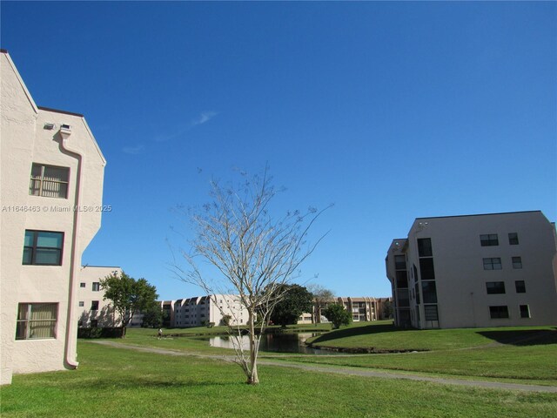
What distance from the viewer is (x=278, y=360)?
79.4ft

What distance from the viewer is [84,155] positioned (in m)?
17.1

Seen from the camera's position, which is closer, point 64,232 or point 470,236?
point 64,232

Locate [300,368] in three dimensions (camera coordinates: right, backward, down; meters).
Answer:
(0.97, -18.11, 6.96)

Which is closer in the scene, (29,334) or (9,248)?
(9,248)

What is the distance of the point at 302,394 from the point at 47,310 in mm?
10413

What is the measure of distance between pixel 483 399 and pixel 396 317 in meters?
54.5

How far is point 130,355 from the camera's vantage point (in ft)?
80.0

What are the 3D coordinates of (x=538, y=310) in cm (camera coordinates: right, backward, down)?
(2697, -4316, 1053)

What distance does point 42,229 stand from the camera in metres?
15.7

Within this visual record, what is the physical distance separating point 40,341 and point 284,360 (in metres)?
13.0

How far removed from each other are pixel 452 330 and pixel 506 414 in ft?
115

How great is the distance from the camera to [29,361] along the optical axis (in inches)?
574

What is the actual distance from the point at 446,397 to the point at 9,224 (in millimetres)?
13342

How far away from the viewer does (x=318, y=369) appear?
59.0 feet

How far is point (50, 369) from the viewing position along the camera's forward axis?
1482 cm

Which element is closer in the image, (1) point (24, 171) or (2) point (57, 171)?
(1) point (24, 171)

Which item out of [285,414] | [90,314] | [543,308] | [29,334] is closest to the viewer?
[285,414]

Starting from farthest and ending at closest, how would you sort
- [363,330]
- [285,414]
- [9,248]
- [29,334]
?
1. [363,330]
2. [29,334]
3. [9,248]
4. [285,414]

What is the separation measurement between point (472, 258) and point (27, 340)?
4320 cm

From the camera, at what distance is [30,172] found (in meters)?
14.3

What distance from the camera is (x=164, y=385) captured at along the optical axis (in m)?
11.7

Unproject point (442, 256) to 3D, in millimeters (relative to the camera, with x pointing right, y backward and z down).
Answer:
(18325, -46438, 5298)
